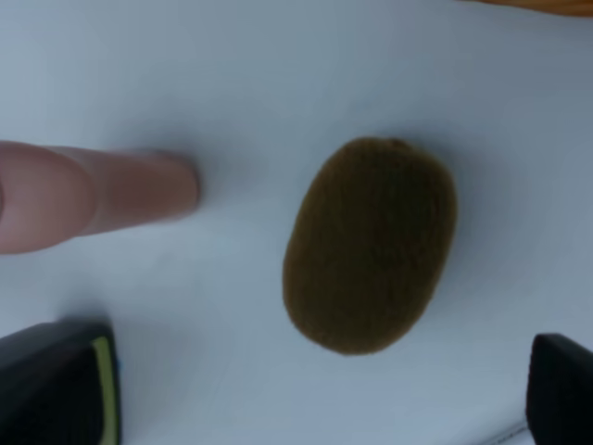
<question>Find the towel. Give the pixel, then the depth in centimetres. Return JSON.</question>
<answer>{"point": null, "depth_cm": null}</answer>
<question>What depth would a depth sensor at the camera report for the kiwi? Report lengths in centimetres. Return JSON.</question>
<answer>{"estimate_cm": 18.2}</answer>
